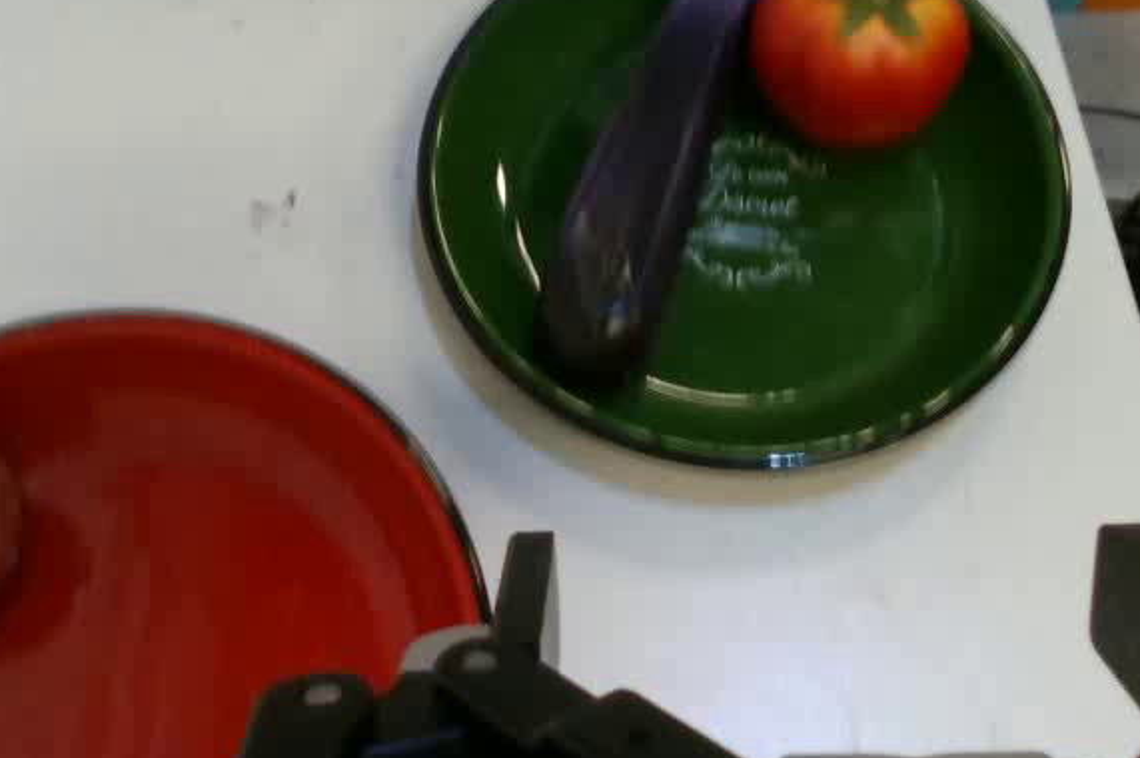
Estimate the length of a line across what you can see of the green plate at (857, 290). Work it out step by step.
True span ≈ 22.0 cm
Edges: (432, 105), (1047, 298)
Span in pixels = √((1047 - 432)² + (298 - 105)²) = 645 px
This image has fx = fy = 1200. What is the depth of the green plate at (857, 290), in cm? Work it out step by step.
Distance = focal length × true span / span in pixels = 1200 × 22.0 / 645 = 40.9 cm
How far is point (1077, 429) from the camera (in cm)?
41.0
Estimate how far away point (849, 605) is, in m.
0.385
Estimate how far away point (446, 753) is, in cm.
12.0
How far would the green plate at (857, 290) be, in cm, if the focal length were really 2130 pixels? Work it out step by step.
Distance = focal length × true span / span in pixels = 2130 × 22.0 / 645 = 72.7 cm
